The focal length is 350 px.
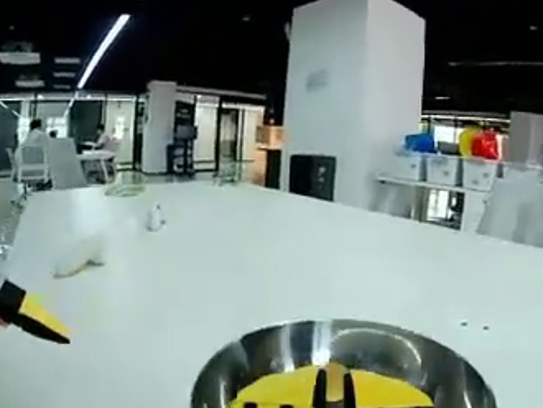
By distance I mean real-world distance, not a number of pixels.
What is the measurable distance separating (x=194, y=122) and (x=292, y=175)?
3792 millimetres

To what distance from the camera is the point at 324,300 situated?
541 mm

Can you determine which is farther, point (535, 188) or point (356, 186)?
point (356, 186)

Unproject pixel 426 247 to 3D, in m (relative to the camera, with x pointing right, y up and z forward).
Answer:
(0.388, -0.112, 0.805)

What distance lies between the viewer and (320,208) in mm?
1294

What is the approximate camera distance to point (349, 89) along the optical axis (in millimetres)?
2835

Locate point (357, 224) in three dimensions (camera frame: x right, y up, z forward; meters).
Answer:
(0.267, -0.064, 1.050)

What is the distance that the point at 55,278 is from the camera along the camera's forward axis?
535mm

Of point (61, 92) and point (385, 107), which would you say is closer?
point (385, 107)

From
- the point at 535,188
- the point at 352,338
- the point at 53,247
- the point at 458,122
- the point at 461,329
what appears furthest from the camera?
the point at 458,122

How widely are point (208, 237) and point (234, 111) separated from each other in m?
5.406

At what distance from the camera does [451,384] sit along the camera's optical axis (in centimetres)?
20.5

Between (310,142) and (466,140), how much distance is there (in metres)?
1.485

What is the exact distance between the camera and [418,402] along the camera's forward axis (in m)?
0.079

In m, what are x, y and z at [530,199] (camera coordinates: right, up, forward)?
(1.019, 0.015, 1.097)

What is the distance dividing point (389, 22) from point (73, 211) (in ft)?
10.043

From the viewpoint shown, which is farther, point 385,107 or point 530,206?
point 385,107

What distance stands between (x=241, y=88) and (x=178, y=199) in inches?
196.24

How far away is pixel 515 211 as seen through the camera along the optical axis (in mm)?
1133

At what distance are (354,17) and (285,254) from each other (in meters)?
2.791

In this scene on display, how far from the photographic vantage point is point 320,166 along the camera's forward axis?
286.7 centimetres

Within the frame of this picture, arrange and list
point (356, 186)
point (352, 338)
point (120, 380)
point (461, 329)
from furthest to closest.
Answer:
point (356, 186), point (461, 329), point (120, 380), point (352, 338)

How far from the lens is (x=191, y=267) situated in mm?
659
